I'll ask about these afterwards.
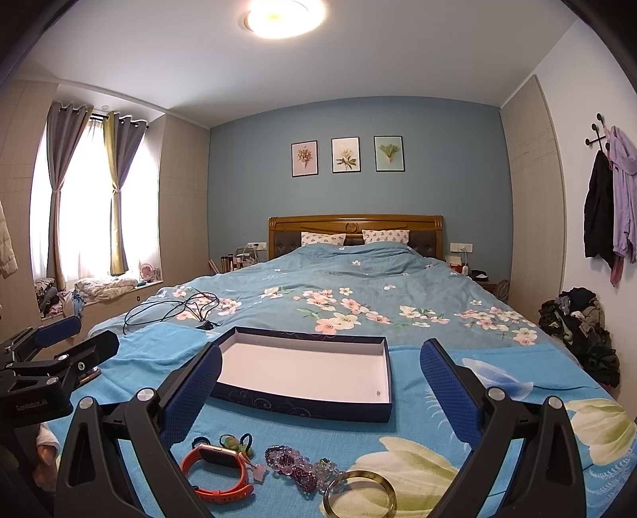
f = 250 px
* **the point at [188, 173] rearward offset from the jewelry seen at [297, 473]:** 7.4 ft
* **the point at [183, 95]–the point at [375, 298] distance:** 8.6 ft
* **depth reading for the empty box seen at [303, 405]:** 0.8 ft
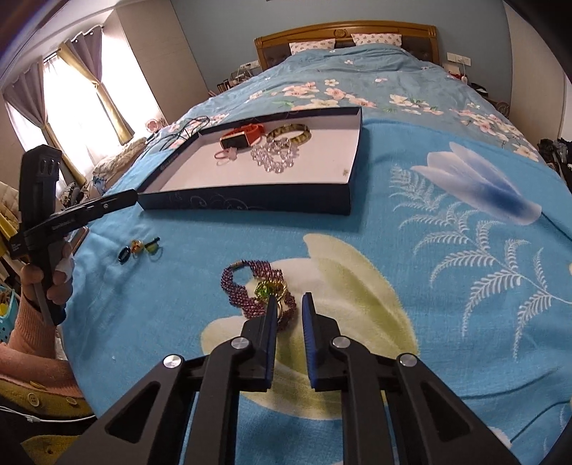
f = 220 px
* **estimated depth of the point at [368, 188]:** 0.6 ft
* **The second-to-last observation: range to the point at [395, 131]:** 7.0 ft
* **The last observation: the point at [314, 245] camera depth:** 0.5 ft
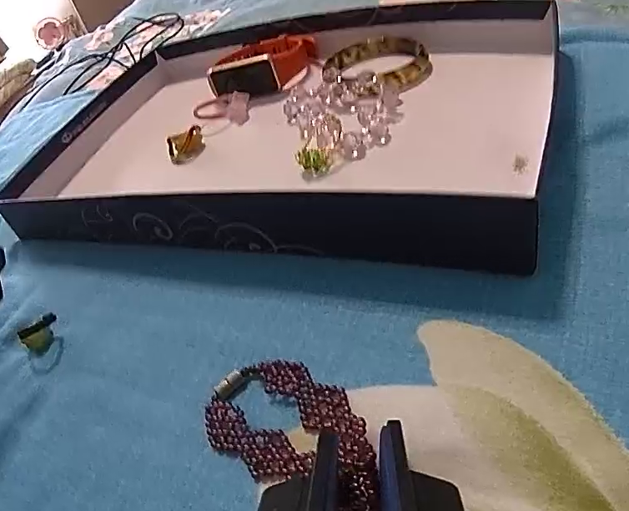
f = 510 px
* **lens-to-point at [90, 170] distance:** 1.0 ft
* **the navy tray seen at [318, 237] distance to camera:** 0.6 ft
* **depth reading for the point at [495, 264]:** 0.5 ft
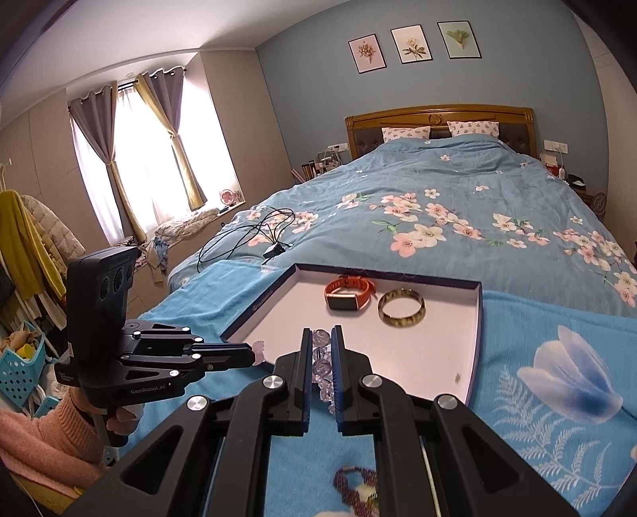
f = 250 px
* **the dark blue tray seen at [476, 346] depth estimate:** 0.7 ft
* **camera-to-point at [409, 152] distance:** 5.2 ft
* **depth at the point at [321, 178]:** 5.1 ft
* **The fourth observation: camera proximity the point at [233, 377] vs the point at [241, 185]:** the point at [233, 377]
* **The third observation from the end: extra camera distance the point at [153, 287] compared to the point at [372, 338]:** 0.2 ft
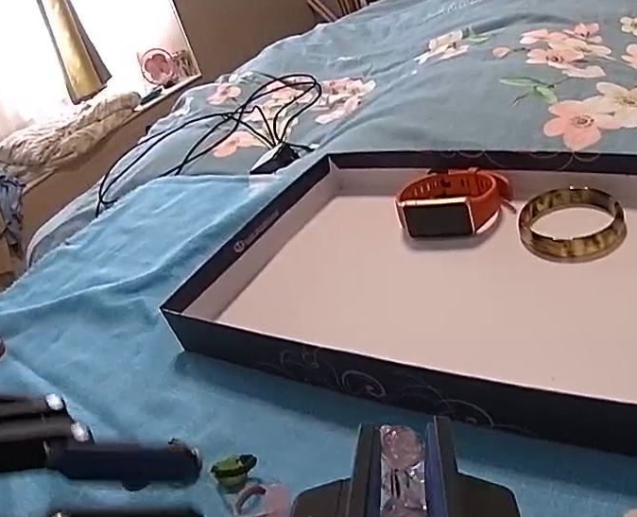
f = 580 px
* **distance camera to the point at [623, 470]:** 0.6 ft
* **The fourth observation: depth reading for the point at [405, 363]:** 0.8 ft
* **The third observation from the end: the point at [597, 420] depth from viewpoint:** 0.4 ft
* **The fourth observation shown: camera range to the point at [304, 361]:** 0.3 ft
